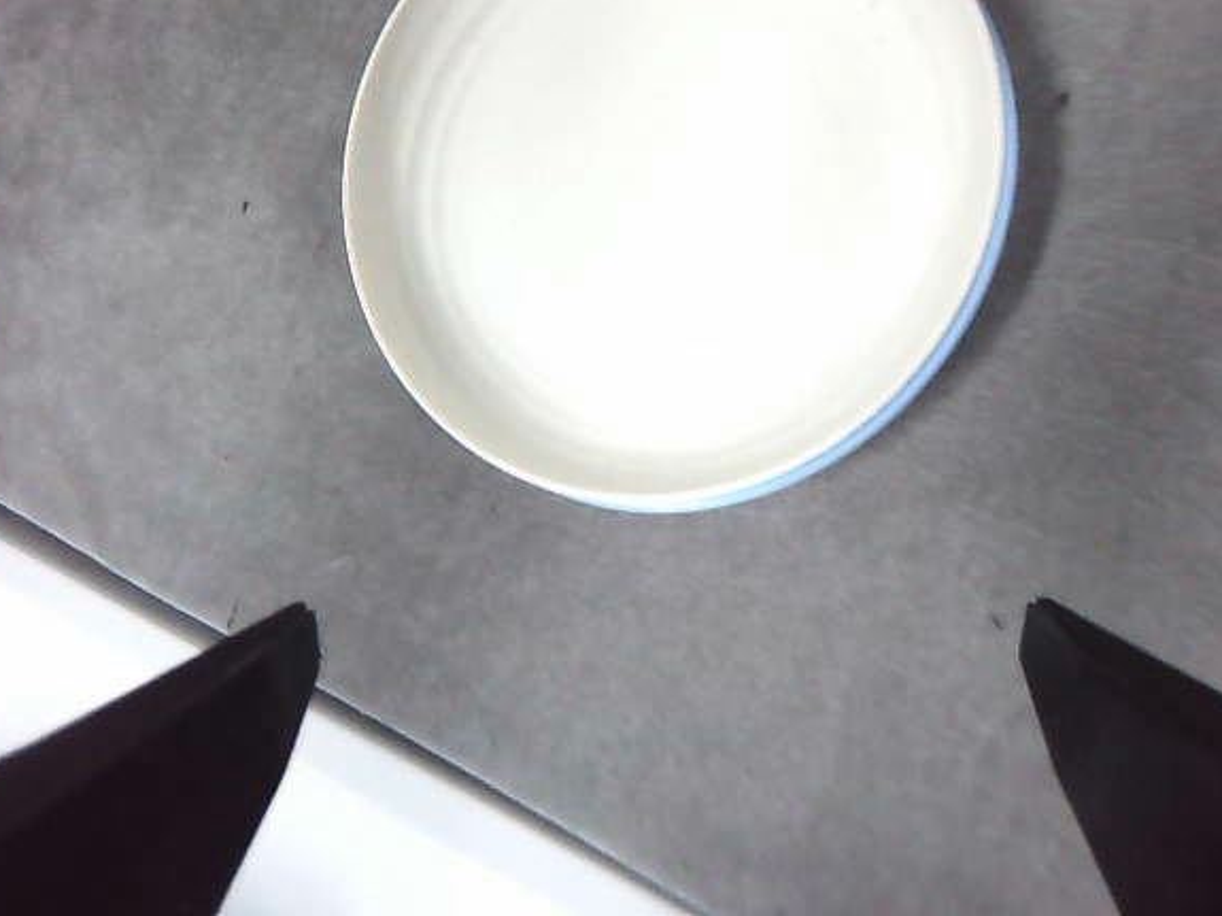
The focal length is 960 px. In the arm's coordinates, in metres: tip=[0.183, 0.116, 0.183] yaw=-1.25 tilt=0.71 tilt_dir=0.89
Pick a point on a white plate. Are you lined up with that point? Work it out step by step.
White plate: at (683, 145)
Where the gripper would land if it went straight down: (910, 624)
Offset right in the image ~ -0.063 m
Offset up in the image ~ 0.150 m
Image right, in the arm's axes = (cos(yaw), sin(yaw)) = (cos(-1.25), sin(-1.25)) = (0.315, -0.949)
Image up, in the arm's axes = (-sin(yaw), cos(yaw)) = (0.949, 0.315)
Move = offset right * image right + offset up * image up = -0.063 * (0.315, -0.949) + 0.150 * (0.949, 0.315) = (0.123, 0.107) m
New position = tip + move = (0.183, 0.116) + (0.123, 0.107) = (0.306, 0.223) m
Length of the move = sqrt(0.123**2 + 0.107**2) = 0.163 m
Lined up (within 0.02 m)? 0.163 >= 0.02, so no
